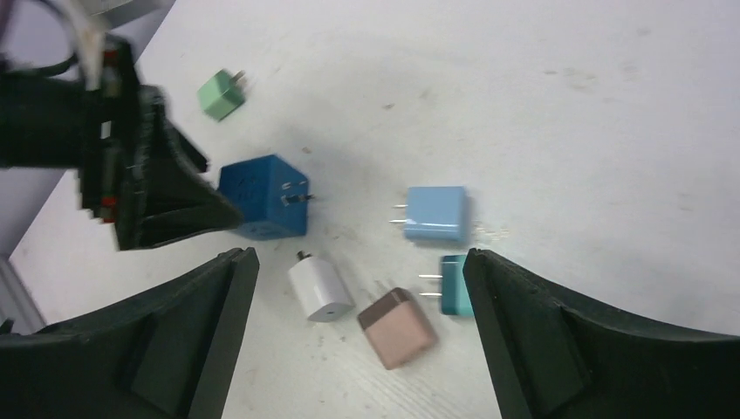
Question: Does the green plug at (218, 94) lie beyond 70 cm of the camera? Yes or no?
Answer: No

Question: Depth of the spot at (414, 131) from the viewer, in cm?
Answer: 34.0 cm

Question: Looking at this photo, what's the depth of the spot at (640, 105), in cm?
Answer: 26.9 cm

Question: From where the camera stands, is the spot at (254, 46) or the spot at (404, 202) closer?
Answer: The spot at (404, 202)

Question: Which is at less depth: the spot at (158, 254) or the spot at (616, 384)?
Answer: The spot at (616, 384)

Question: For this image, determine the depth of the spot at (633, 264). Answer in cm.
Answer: 24.2 cm

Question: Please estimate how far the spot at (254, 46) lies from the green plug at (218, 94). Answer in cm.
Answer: 9.0 cm

